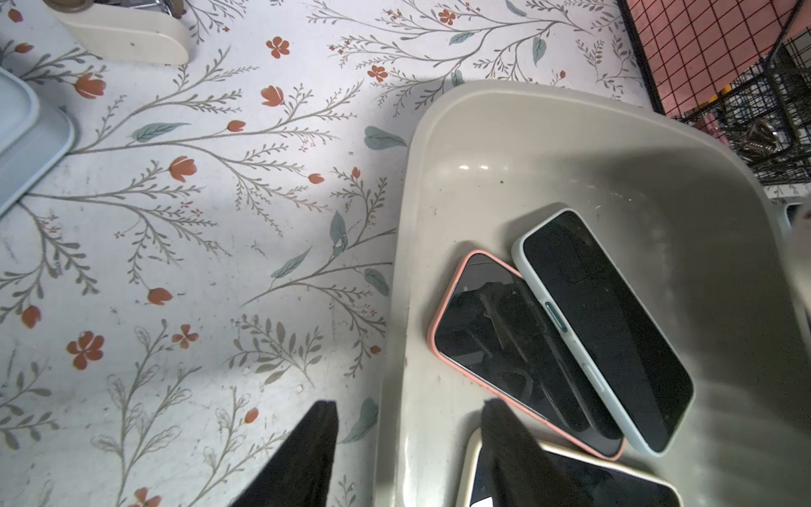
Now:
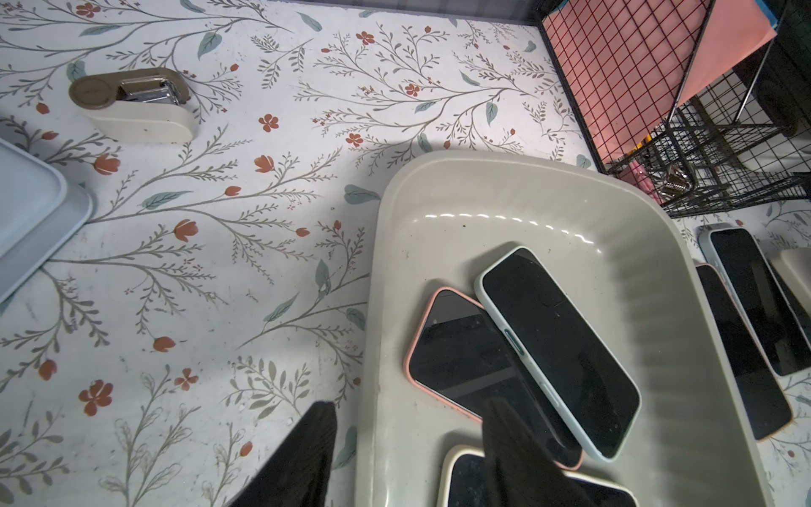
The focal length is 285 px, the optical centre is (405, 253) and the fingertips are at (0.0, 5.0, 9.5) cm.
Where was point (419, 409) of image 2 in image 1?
[443, 384]
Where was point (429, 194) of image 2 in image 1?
[466, 139]
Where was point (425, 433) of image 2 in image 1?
[449, 410]
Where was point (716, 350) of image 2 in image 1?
[799, 331]
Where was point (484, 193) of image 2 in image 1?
[530, 141]
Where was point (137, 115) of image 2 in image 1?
[121, 24]
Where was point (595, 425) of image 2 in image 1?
[642, 414]
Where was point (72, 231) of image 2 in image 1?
[51, 161]
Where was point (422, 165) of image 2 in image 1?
[462, 97]
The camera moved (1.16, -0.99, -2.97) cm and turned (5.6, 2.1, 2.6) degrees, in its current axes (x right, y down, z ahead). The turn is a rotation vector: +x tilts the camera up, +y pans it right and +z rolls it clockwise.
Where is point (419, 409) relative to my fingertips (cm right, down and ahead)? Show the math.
Same point in image 1: (443, 384)
Lens distortion: small
Corrected for the turn = (443, 384) rotated by (-5.6, -2.1, -2.6) degrees = (441, 417)
Shift in x = 441 − 419 = 22 px
Pixels from centre = 441 − 405 = 36 px
Depth = (focal length × move right − pixels from centre × move ahead) / shift = (285 × 1.16 − 36 × (-2.97)) / 22 = (330.6 − (-106.92)) / 22 = 437.52 / 22 = 19.9 cm
Right of the camera ≈ 1.0 cm
Down from the camera ≈ 10.2 cm
Offset = (right, down, depth) − fingertips = (1.0, 10.2, 19.9) − (0.0, 5.0, 9.5) = (1.0, 5.2, 10.4) cm
Between the fingers? no
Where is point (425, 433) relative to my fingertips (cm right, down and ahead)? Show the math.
Same point in image 1: (449, 410)
Lens distortion: small
Corrected for the turn = (449, 410) rotated by (-5.6, -2.1, -2.6) degrees = (449, 445)
Shift in x = 449 − 425 = 24 px
Pixels from centre = 449 − 405 = 44 px
Depth = (focal length × move right − pixels from centre × move ahead) / shift = (285 × 1.16 − 44 × (-2.97)) / 24 = (330.6 − (-130.68)) / 24 = 461.28 / 24 = 19.2 cm
Right of the camera ≈ 1.4 cm
Down from the camera ≈ 11.4 cm
Offset = (right, down, depth) − fingertips = (1.4, 11.4, 19.2) − (0.0, 5.0, 9.5) = (1.4, 6.4, 9.7) cm
Between the fingers? no
